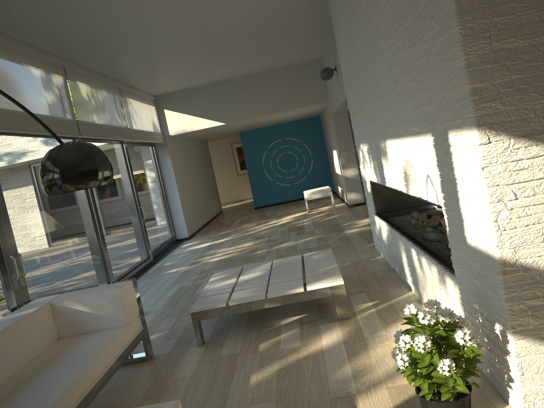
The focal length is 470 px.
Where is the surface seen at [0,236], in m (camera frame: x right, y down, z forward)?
(-2.33, 0.33, 4.05)

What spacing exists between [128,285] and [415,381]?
88.6 inches

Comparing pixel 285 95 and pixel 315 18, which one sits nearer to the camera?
pixel 315 18

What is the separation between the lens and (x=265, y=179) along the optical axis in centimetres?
1318

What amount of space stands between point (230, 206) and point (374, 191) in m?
11.1

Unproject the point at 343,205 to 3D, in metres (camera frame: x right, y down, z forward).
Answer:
(1.57, 0.16, 10.27)

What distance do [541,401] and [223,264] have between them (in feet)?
16.3

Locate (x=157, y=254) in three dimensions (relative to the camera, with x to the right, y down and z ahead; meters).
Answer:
(-2.08, 1.02, 8.55)

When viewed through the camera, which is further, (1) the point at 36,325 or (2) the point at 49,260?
(2) the point at 49,260

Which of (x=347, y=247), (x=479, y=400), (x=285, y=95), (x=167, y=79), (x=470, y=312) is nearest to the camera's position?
(x=479, y=400)

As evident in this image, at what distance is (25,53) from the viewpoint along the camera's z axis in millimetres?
5008

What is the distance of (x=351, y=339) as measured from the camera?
3.26 m

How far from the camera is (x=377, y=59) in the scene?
139 inches

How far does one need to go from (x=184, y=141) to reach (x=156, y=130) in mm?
2039

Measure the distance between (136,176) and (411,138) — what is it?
635 cm

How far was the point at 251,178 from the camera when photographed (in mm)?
13194

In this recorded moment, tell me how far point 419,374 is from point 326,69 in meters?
5.84

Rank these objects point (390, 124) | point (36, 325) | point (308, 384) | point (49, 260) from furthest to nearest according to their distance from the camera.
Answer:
point (49, 260), point (390, 124), point (36, 325), point (308, 384)

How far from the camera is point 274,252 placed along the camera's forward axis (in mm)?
6748

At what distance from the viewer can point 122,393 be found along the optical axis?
10.3 ft

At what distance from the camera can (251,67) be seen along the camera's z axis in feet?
28.9

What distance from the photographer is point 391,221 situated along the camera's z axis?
4591mm

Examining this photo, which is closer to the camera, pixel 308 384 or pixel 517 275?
pixel 517 275
